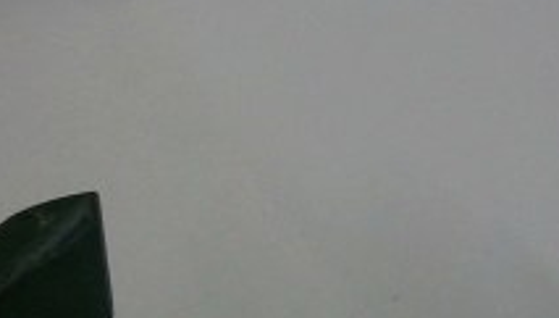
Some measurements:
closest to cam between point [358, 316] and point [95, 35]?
point [358, 316]
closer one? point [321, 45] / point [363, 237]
point [363, 237]
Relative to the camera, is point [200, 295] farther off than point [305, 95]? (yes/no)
No.
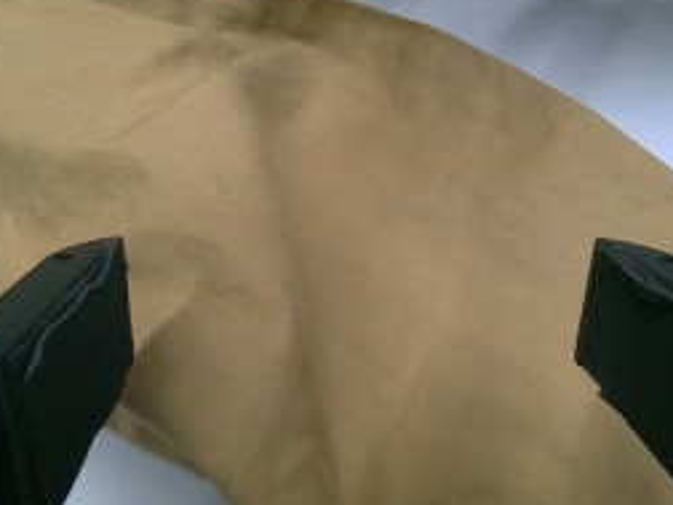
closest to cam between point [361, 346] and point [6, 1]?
point [361, 346]
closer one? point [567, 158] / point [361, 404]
point [361, 404]
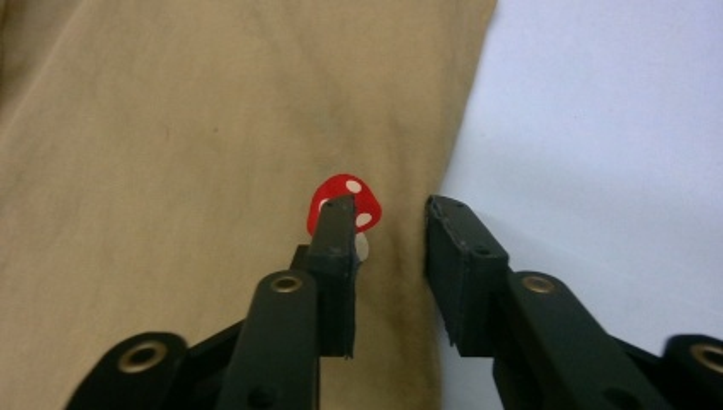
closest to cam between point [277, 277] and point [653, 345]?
point [277, 277]
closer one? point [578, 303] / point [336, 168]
point [578, 303]
